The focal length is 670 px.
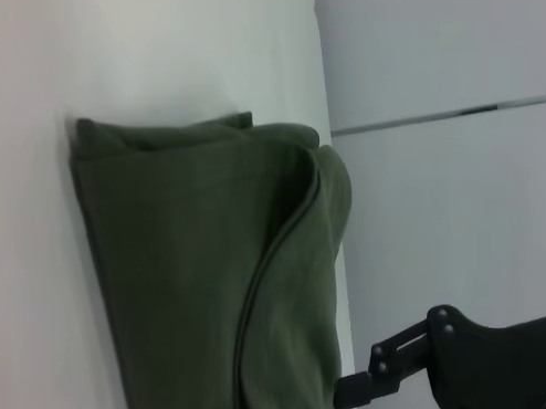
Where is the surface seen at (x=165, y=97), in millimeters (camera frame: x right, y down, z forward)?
(-57, -56, 358)

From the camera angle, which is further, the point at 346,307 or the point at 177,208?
the point at 346,307

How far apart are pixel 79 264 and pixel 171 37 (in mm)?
168

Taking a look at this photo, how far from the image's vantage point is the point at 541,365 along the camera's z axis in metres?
0.311

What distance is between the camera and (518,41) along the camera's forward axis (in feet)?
2.640

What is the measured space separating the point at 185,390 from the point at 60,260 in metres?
0.074

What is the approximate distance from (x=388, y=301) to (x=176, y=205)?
1.963ft

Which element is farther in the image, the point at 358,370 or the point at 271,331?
the point at 358,370

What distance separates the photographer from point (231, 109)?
467 millimetres

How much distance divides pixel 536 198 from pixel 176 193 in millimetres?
619

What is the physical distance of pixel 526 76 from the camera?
2.621 ft

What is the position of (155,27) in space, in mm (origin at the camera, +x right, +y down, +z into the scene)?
(-62, -94, 360)

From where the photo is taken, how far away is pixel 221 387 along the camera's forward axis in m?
0.285

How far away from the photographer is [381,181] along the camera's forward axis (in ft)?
2.749

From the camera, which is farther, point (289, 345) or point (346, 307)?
point (346, 307)

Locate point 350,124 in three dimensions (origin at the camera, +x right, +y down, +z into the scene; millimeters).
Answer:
(99, -101, 855)

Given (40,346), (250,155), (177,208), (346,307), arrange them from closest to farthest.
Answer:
(40,346) → (177,208) → (250,155) → (346,307)

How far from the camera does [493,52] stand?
2.664ft

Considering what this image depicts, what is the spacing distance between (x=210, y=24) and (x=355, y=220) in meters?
0.443

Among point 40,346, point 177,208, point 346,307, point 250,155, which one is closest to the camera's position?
point 40,346

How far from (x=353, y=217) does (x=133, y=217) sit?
60.5cm

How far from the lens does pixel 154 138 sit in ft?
0.973

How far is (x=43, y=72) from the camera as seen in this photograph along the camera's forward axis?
25.4cm
